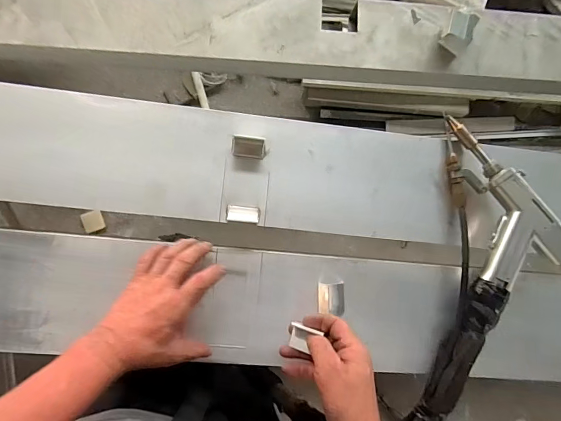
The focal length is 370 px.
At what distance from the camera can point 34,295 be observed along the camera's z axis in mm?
464

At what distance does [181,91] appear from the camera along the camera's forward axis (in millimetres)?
1257

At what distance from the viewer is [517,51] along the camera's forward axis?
644 millimetres

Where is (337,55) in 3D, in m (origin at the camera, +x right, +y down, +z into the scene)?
(0.093, -0.255, 0.618)

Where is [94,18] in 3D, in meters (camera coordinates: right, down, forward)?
(-0.288, -0.297, 0.580)

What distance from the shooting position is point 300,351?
0.453 meters

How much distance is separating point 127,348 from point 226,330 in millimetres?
133

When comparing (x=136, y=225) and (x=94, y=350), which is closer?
(x=94, y=350)

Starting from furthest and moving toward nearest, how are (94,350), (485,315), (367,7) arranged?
1. (367,7)
2. (485,315)
3. (94,350)

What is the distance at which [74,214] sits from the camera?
1.215 m

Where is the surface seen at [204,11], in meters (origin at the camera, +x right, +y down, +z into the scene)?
(-0.121, -0.319, 0.598)

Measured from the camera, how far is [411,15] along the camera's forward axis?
63.5 centimetres

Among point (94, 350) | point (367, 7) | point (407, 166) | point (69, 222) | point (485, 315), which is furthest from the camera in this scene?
point (69, 222)

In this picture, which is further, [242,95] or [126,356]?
[242,95]

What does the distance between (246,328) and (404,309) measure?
0.241 meters

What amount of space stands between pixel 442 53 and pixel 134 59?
0.933 m

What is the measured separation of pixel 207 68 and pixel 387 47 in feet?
2.512

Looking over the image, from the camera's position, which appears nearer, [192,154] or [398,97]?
[192,154]

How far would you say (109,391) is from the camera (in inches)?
19.20

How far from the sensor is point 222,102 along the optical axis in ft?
4.211

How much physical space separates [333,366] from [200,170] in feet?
0.974

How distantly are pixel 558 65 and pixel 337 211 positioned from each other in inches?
20.08

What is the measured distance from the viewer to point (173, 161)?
508mm
